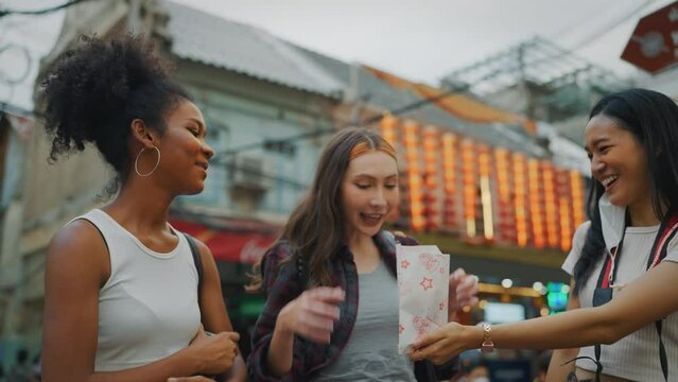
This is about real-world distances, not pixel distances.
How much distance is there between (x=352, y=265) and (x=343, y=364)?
0.40 metres

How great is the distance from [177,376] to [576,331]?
129 centimetres

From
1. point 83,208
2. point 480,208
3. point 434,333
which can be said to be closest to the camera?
point 434,333

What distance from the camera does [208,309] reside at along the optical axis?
2.12 m

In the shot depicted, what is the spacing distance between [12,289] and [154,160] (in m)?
14.3

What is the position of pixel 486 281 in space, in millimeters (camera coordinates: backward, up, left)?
(-13086, -2133, -3468)

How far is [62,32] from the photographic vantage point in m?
10.7

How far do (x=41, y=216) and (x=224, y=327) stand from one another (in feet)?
43.2

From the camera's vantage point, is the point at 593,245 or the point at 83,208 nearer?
the point at 593,245

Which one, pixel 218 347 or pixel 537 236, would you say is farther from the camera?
pixel 537 236

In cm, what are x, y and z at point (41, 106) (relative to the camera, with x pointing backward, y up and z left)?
(-223, 34, 119)

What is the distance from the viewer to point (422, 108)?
15828 millimetres

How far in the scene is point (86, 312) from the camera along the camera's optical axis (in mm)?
1646

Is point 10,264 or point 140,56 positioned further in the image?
point 10,264

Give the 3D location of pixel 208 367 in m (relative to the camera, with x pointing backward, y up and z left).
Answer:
(-1.82, -0.58, 0.43)

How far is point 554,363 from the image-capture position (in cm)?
230

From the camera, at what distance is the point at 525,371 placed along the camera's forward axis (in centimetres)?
721

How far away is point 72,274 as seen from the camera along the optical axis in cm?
166

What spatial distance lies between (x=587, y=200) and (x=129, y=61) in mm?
1959

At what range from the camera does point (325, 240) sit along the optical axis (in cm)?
233

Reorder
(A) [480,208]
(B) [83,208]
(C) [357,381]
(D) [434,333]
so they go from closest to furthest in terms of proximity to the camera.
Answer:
(D) [434,333], (C) [357,381], (B) [83,208], (A) [480,208]

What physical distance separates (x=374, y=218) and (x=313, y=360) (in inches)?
23.7

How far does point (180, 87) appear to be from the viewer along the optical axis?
2193 mm
